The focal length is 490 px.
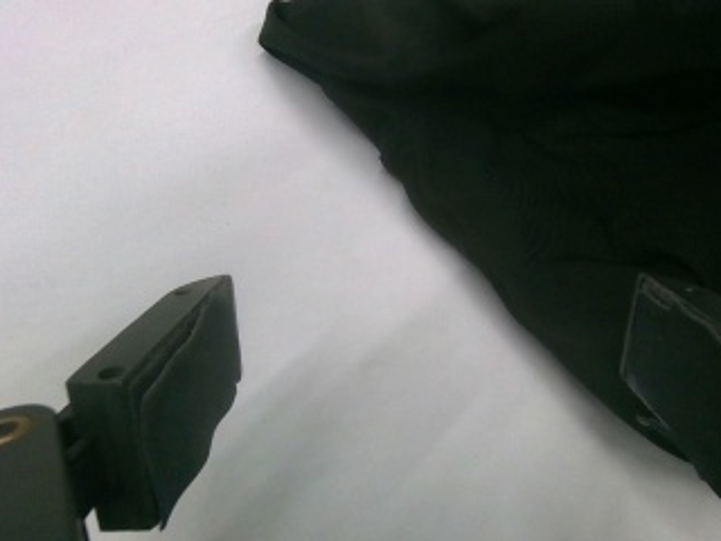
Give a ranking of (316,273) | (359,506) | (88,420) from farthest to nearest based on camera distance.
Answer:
(316,273) > (359,506) > (88,420)

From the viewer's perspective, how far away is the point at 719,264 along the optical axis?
14.8 centimetres

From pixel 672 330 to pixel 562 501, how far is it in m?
0.062

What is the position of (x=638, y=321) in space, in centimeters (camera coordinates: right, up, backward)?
(5.2, -0.9, -8.8)

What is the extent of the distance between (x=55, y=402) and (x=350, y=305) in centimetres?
7.8

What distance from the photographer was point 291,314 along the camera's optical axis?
0.139 m

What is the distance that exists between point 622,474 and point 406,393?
6.0 cm

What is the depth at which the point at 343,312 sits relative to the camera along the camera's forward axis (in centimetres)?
14.1

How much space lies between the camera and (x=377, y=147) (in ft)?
0.557

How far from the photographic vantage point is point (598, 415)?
13.0 cm

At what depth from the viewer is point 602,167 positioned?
0.530 ft

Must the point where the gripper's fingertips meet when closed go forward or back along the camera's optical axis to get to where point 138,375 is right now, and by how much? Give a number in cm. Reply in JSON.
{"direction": "back", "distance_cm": 4.7}

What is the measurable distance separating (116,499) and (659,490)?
12.6cm

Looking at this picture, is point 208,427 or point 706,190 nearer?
point 208,427

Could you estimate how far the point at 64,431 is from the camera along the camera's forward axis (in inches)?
2.54

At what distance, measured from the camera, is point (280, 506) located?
4.52 inches

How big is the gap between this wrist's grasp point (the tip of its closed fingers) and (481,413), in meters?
0.039

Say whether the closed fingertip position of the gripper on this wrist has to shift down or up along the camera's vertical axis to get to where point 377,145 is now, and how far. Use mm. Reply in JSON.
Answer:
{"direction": "up", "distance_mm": 51}

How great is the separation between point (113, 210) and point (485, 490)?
133 millimetres

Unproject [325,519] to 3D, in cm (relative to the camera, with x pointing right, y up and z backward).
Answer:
(-0.8, -5.8, -11.4)

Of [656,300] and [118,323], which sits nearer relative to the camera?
[656,300]

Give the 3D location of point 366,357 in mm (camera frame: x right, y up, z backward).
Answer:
(2, -24, -135)

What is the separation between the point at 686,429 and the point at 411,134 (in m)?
0.114

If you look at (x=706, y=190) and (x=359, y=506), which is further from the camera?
(x=706, y=190)

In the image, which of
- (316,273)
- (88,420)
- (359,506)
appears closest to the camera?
(88,420)

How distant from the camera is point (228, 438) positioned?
0.398ft

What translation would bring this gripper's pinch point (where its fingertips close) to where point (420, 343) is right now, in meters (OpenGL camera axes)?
(0.002, -0.013, -0.025)
